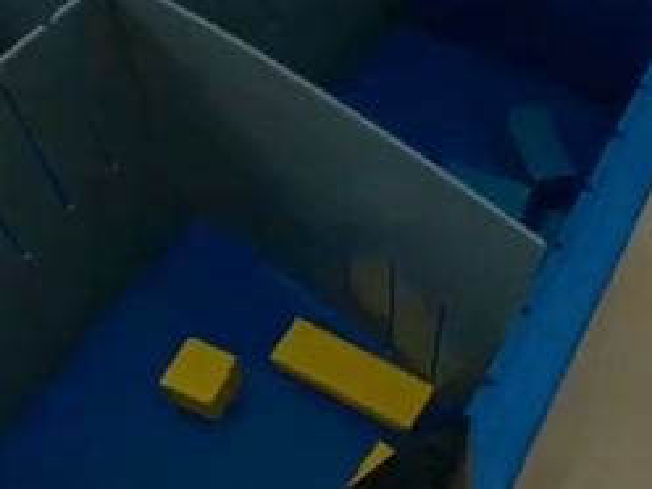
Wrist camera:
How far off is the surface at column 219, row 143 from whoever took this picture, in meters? 0.453 metres
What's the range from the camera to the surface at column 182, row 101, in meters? 0.443 metres
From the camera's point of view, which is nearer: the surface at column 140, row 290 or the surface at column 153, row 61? the surface at column 153, row 61
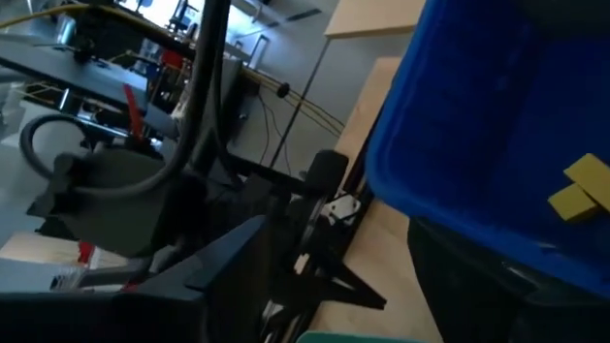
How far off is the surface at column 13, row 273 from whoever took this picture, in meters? 3.641 metres
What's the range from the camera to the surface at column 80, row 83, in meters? 0.848 metres
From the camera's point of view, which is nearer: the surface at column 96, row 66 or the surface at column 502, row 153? the surface at column 502, row 153
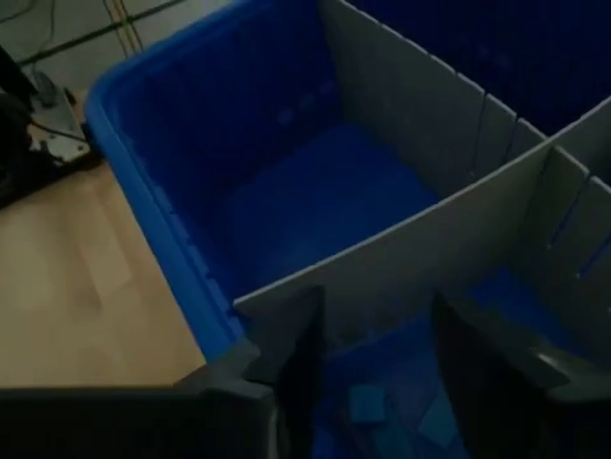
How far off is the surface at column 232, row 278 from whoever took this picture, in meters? 0.369 metres
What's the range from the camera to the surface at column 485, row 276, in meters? 0.404 metres
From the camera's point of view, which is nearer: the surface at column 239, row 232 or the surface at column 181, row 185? the surface at column 181, row 185
